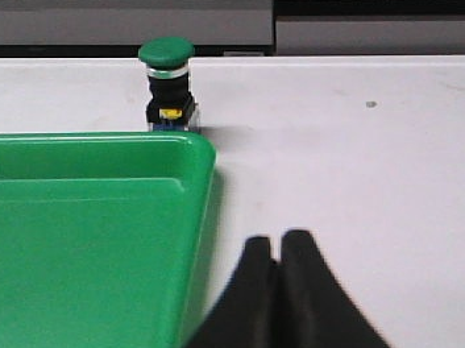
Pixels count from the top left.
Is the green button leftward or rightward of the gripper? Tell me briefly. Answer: Left!
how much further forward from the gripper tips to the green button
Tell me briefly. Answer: Roughly 0.324 m.
